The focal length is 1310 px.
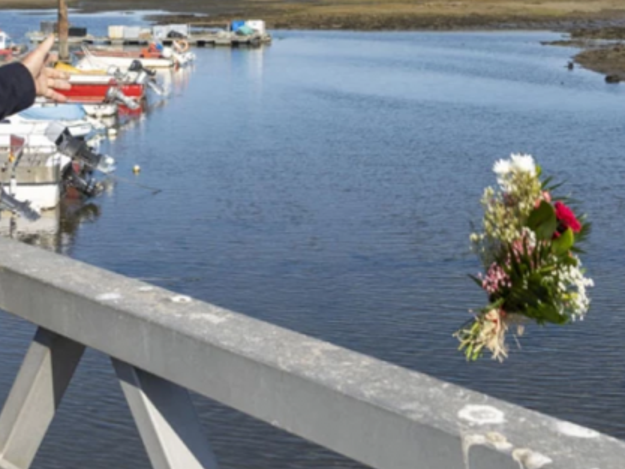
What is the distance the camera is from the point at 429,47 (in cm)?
6963

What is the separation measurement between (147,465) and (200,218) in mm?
11564

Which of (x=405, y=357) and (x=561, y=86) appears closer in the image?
(x=405, y=357)

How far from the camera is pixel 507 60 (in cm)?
5967

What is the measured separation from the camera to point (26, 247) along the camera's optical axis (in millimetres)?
2630

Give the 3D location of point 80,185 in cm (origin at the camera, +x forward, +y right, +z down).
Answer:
(2520, -449, -96)

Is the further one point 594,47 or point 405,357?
point 594,47

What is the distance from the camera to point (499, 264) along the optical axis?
11.1 ft

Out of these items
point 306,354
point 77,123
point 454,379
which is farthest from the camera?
point 77,123

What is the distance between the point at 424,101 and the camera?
42066mm

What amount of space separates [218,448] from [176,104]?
32.1 meters

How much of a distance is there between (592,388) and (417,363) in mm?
1775

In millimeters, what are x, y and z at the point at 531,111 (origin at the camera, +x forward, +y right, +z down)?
(38874, 6378, -3587)

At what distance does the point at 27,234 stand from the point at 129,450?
36.8 ft

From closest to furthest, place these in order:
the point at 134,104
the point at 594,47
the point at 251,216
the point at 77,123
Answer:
the point at 251,216
the point at 77,123
the point at 134,104
the point at 594,47

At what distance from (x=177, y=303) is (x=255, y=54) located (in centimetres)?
6369

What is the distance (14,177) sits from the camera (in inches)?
924

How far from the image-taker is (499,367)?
13.7 metres

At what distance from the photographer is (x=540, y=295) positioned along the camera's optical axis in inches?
130

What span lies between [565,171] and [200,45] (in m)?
47.5

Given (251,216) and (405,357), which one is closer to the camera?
(405,357)

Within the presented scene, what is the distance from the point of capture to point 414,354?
14.2 meters

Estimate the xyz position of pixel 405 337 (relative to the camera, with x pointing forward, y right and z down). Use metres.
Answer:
(14.88, 1.04, 1.17)
